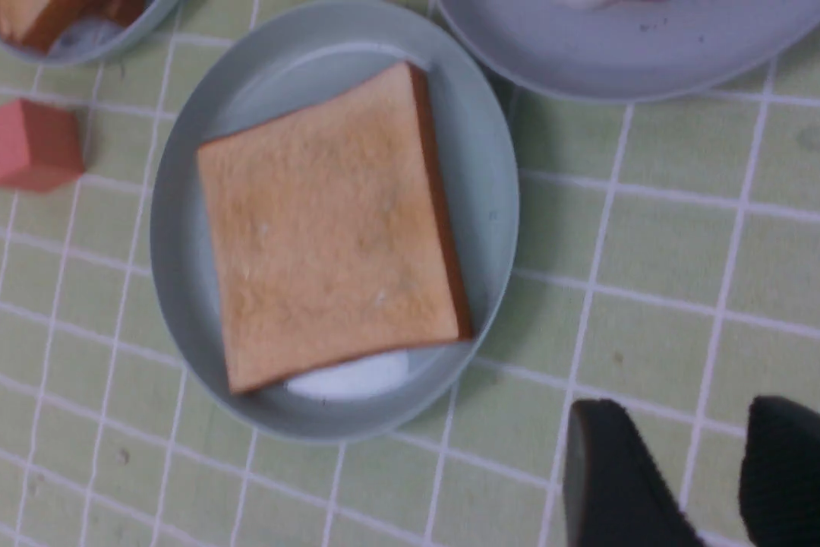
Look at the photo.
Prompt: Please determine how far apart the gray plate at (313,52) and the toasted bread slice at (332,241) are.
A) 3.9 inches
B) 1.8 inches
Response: A

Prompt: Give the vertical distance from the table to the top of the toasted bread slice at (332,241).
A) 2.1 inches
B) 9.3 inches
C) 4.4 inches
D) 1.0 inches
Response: D

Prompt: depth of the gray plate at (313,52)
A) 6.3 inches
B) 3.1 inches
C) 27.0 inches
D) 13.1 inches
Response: D

